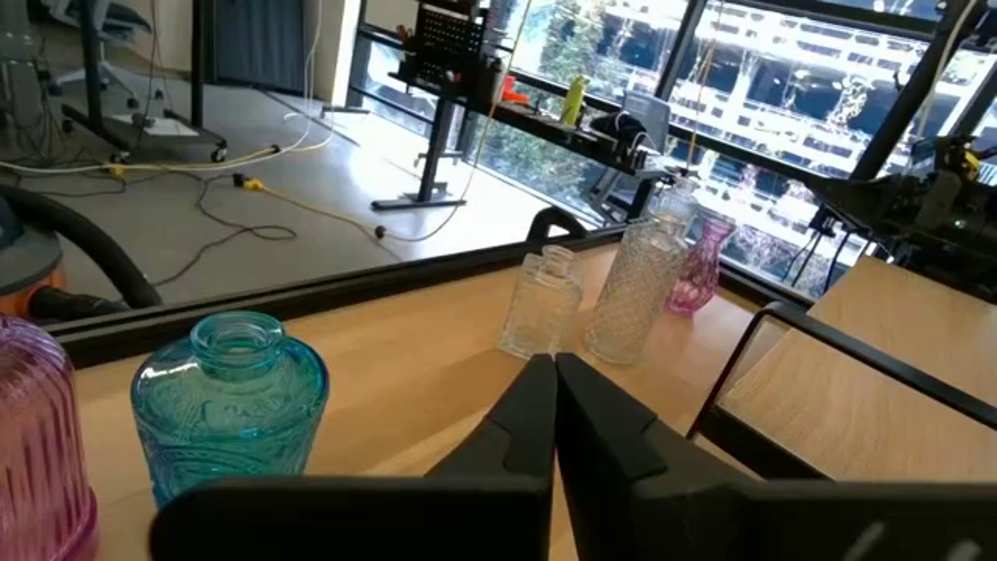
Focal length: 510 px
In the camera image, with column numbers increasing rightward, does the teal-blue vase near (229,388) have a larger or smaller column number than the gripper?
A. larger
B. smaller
B
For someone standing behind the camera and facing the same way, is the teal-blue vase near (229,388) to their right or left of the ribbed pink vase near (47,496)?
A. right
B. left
A
